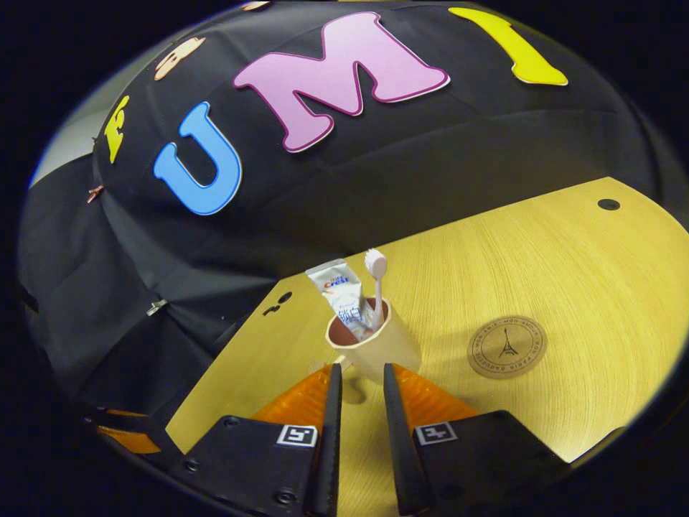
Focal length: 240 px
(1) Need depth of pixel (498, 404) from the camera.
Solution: 13.4 cm.
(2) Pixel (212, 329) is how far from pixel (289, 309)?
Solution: 60.8 cm.
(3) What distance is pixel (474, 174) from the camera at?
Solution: 39.5 cm.
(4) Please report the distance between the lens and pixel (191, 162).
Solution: 46.2 cm.
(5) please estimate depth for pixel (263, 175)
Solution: 48.3 cm.
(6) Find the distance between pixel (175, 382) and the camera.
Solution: 61.9 cm.
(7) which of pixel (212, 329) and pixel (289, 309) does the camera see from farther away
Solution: Pixel (212, 329).
